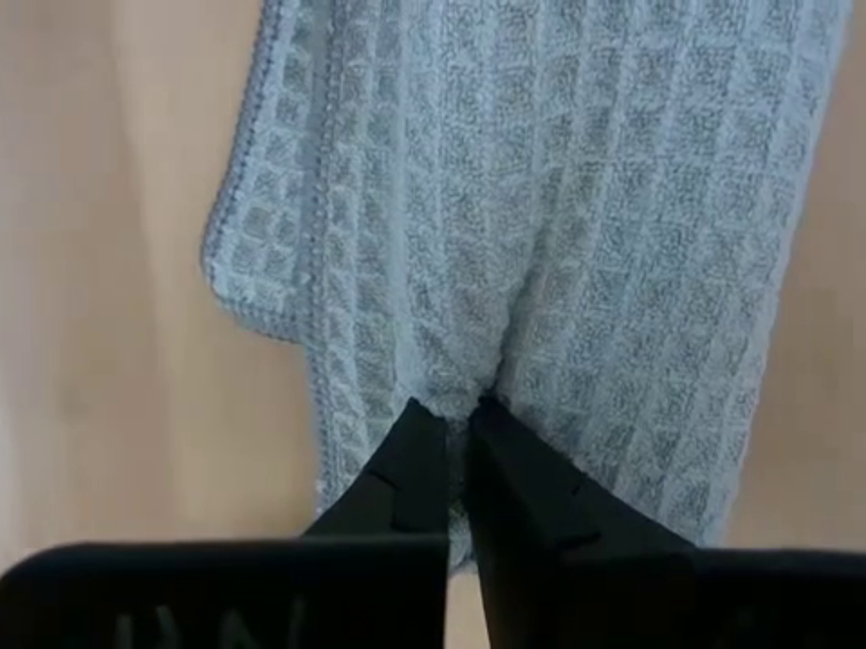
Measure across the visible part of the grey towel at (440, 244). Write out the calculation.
Real span ≈ 10.8 cm
Endpoints: (208, 226), (783, 272)
Apparent span = √((783 − 208)² + (272 − 226)²) = 577 px
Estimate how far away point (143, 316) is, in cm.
13.4
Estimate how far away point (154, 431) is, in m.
0.139
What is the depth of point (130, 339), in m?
0.136
